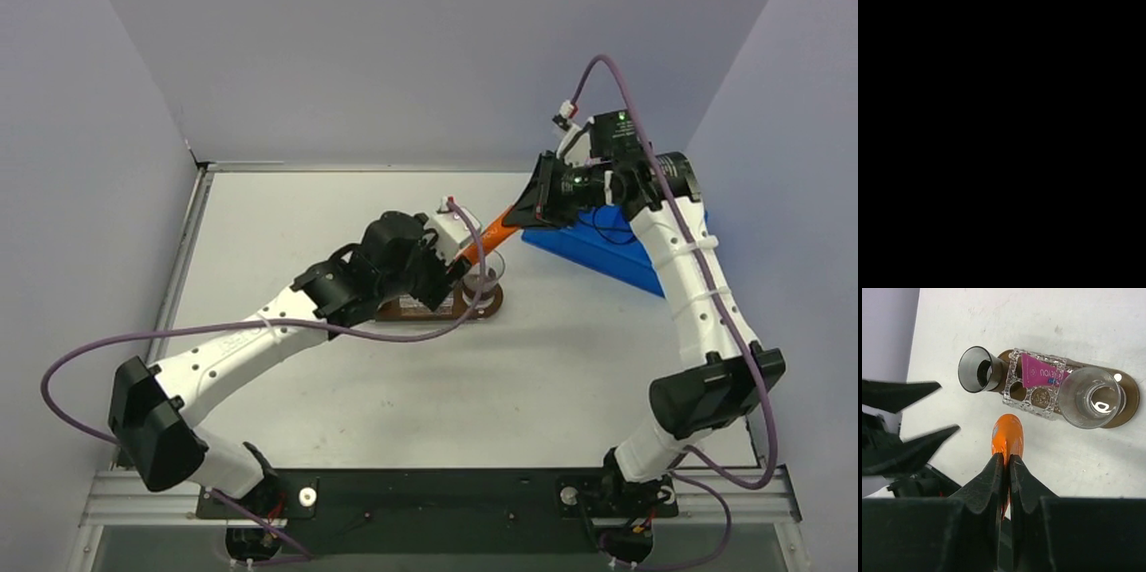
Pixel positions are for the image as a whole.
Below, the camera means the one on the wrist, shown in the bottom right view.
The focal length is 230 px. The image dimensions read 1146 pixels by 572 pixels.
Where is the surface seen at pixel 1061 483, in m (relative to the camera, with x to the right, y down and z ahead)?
(0.120, 0.111, 0.481)

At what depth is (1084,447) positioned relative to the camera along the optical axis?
17.60 inches

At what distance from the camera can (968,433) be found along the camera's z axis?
626 millimetres

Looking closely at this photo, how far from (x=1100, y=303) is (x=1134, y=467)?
29.7 centimetres

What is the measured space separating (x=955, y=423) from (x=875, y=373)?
329 mm

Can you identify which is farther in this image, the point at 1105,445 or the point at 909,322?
the point at 909,322

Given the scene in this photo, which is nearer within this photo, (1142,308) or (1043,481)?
(1142,308)

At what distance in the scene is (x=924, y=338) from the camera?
70.1cm

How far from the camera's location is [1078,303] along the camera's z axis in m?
0.432

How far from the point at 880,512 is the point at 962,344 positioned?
2.080ft

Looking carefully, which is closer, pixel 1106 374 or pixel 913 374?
pixel 1106 374

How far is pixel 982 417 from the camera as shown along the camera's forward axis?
59.2 cm

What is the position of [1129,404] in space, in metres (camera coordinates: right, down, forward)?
(0.205, -0.042, 0.373)

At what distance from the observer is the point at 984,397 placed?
58.3cm

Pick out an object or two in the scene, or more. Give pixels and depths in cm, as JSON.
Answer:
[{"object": "brown tray", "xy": [1128, 400], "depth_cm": 37.3}, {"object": "pink tube", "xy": [1041, 376], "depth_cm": 33.7}]

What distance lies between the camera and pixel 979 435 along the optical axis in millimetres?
603

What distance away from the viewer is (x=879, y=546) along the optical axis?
3.0 cm

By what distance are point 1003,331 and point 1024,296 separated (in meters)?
0.083
